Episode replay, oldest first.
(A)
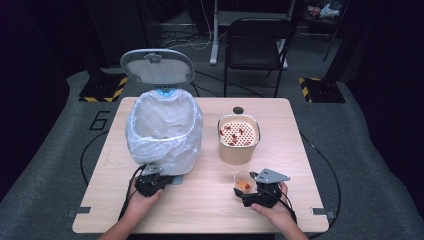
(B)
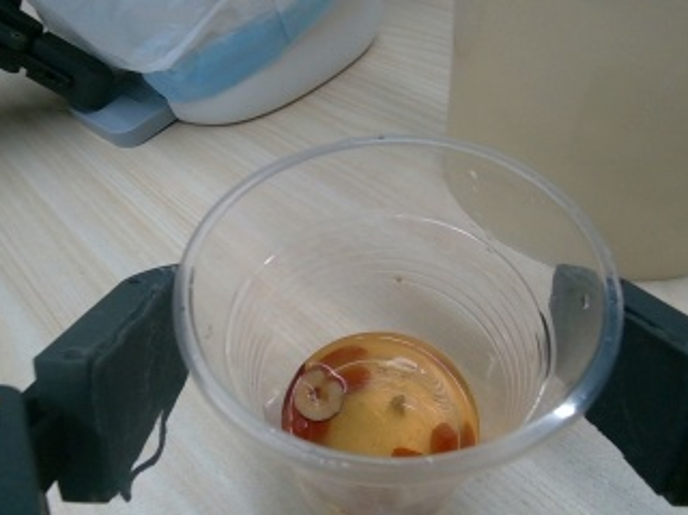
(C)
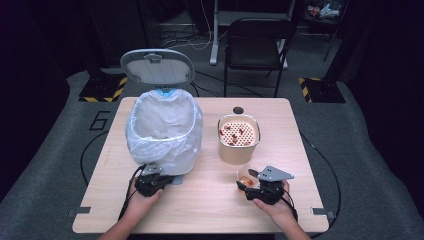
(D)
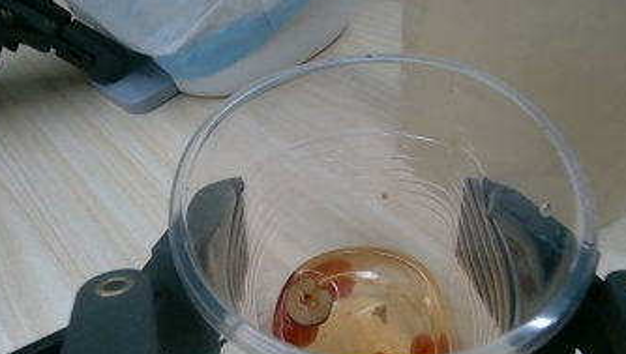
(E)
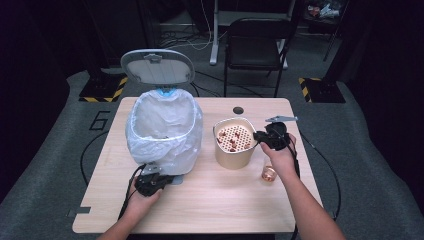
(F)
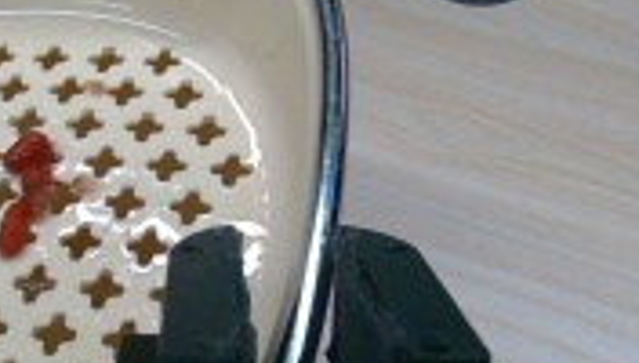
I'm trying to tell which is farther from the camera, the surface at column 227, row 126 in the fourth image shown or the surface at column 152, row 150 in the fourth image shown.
The surface at column 152, row 150 in the fourth image shown.

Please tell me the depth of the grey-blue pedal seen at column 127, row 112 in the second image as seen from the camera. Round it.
26 cm.

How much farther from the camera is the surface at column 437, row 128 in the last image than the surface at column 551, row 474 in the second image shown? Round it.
15 cm.

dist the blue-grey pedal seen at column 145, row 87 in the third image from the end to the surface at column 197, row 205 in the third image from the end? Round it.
22 cm.

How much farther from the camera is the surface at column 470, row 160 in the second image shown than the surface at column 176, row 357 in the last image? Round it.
3 cm.

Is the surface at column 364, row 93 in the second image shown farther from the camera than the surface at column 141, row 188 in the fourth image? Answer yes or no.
Yes.

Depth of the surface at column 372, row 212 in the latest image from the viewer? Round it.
27 cm.

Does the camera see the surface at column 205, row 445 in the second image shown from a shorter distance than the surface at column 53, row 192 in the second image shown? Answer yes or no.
Yes.

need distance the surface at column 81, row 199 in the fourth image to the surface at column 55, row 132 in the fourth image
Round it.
7 cm.

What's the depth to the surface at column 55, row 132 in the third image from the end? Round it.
27 cm.

